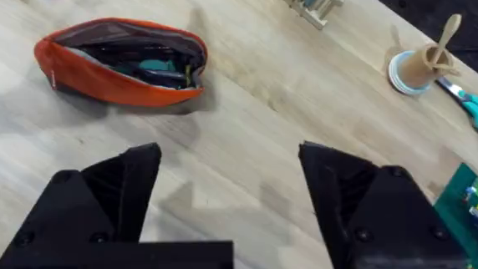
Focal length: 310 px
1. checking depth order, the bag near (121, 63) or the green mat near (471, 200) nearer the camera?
The bag
